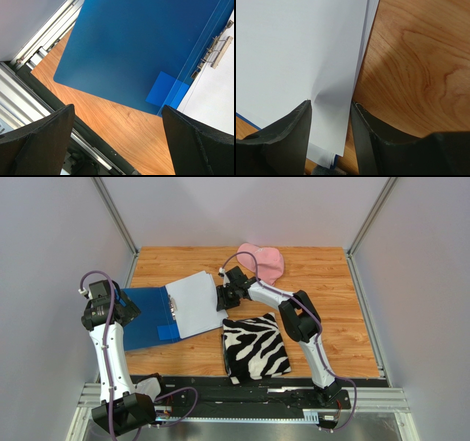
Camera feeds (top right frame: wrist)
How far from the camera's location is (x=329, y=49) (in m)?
0.142

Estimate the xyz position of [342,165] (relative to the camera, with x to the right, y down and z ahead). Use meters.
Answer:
(-0.011, 0.084, 0.184)

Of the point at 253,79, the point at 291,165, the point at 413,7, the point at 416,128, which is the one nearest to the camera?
the point at 291,165

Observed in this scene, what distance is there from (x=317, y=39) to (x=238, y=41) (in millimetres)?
108

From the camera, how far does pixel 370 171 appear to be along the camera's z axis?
81 mm

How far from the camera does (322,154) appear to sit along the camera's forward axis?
7.21 inches

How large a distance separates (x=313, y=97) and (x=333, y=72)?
0.036m

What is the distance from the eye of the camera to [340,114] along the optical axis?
160mm

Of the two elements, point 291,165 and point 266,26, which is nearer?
point 291,165

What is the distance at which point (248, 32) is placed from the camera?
0.170 metres

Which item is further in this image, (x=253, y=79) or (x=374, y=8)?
(x=253, y=79)

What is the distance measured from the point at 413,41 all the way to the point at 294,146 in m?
0.099

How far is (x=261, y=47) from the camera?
0.559ft

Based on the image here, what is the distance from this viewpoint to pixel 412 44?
12.0 centimetres

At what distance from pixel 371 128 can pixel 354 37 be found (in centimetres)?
7.5

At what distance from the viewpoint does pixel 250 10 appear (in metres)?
0.160

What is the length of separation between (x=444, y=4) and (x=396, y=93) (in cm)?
6.5

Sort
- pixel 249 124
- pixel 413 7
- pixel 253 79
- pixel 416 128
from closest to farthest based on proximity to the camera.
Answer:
pixel 413 7 < pixel 416 128 < pixel 253 79 < pixel 249 124

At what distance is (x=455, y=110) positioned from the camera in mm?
125

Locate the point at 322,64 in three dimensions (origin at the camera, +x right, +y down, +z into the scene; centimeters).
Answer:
(-2.8, -2.0, 15.0)

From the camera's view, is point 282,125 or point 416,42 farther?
point 416,42

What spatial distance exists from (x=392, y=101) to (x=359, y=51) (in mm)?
47

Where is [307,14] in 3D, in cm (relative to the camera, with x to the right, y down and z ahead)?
(-3.8, -6.2, 13.8)
